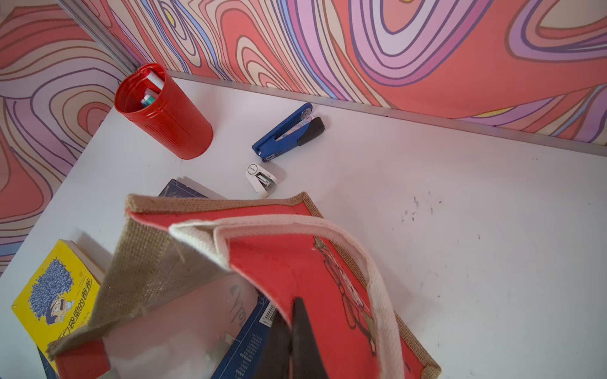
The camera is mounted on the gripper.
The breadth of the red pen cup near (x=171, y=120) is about 9.8 cm.
